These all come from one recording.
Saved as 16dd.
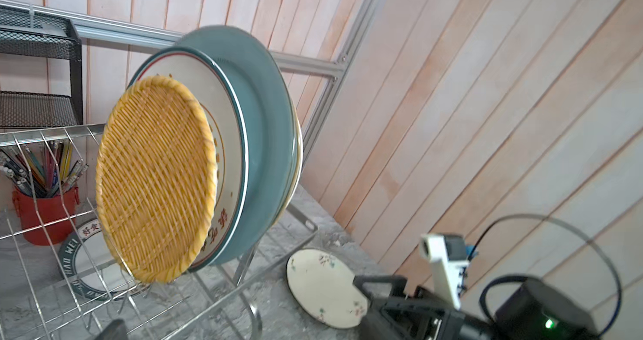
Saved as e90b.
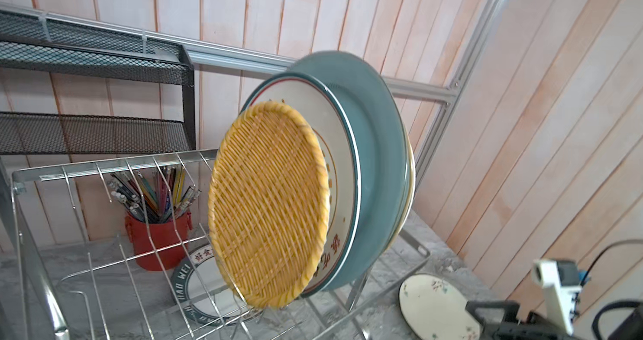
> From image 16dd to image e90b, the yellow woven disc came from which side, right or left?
left
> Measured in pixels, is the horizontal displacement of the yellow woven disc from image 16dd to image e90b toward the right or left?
right
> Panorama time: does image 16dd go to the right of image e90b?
yes
